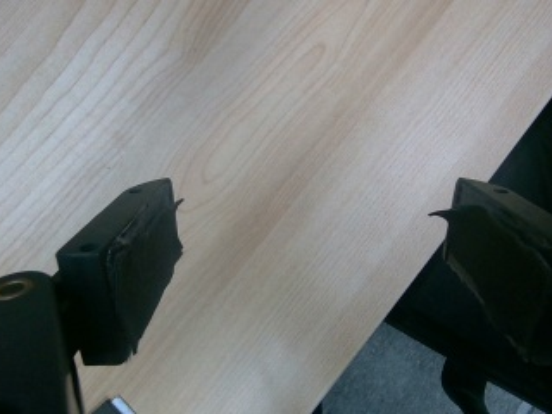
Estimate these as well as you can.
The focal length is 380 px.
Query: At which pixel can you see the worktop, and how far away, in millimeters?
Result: [264, 130], 216 millimeters
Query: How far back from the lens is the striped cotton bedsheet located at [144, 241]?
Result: Not in frame.
